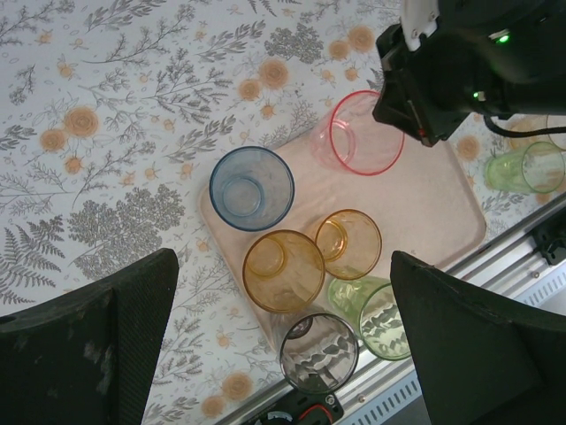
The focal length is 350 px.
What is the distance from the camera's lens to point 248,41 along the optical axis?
1.579 feet

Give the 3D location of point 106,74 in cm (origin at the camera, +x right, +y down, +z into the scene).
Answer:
(-22.5, -18.0, 44.6)

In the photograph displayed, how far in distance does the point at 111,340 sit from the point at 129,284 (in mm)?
17

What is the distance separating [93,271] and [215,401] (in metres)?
0.238

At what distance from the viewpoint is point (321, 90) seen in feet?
1.640

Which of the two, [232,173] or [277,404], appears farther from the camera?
[277,404]

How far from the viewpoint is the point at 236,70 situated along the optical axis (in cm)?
47.8

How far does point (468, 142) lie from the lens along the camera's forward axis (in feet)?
1.788

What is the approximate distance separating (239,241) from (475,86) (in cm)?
32.8

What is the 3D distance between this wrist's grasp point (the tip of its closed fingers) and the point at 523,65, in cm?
14.9

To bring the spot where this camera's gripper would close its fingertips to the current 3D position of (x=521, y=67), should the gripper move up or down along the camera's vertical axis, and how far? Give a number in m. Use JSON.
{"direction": "up", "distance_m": 0.090}

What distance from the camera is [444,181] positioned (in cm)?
53.2

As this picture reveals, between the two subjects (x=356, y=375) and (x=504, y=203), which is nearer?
(x=356, y=375)

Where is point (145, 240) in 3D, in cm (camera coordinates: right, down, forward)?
(-17.6, 3.5, 45.3)

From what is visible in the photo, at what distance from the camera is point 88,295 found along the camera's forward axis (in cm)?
9.2

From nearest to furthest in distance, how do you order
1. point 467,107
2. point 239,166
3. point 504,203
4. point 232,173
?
point 467,107, point 239,166, point 232,173, point 504,203

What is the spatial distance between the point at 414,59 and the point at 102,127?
381mm

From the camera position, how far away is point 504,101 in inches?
8.66

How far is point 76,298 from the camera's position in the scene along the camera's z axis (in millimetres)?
89

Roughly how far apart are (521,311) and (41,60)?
1.786 ft

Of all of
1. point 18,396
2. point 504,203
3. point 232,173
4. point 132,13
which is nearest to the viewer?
point 18,396

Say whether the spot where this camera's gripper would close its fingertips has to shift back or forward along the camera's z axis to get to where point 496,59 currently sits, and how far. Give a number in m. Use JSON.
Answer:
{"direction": "forward", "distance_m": 0.019}

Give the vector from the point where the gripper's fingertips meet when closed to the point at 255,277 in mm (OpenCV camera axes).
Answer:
(-26, 45, 197)

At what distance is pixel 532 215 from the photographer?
56.8 centimetres

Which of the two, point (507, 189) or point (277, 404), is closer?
point (277, 404)

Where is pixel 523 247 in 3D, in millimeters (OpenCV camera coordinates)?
(400, 56, 563)

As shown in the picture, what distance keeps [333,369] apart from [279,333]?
2.84 inches
